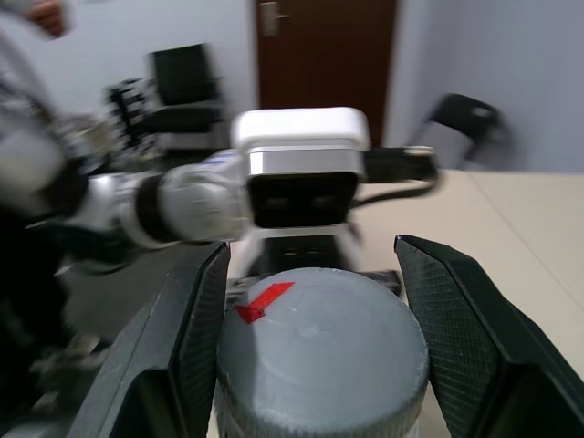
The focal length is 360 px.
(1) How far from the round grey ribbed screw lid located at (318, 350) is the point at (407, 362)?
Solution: 18 millimeters
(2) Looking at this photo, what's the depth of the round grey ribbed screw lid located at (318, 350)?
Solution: 75 millimeters
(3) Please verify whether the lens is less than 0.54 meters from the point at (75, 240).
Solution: Yes
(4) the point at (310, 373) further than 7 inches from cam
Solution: No
